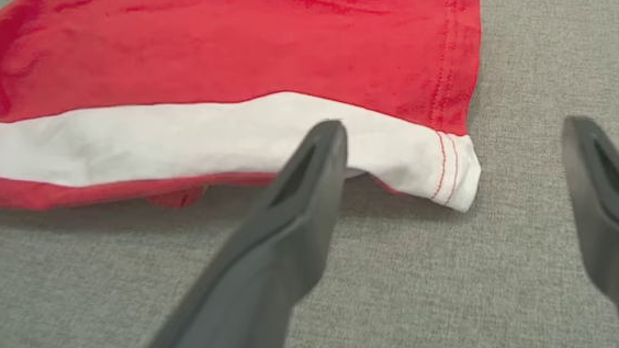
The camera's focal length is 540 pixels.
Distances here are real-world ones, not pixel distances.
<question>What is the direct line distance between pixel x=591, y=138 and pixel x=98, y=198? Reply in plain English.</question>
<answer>~0.200 m</answer>
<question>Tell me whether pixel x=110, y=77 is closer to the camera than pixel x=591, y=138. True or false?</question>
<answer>false</answer>
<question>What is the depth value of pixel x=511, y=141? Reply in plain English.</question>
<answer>Somewhere near 0.240 m.</answer>
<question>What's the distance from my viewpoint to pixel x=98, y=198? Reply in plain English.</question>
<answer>The camera is 0.241 m from pixel x=98, y=198.</answer>
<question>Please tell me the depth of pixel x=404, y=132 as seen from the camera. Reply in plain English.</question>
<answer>0.220 m.</answer>
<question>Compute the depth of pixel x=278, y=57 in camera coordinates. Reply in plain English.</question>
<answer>Pixel x=278, y=57 sits about 0.245 m away.</answer>
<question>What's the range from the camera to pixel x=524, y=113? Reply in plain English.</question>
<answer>0.250 m from the camera.</answer>
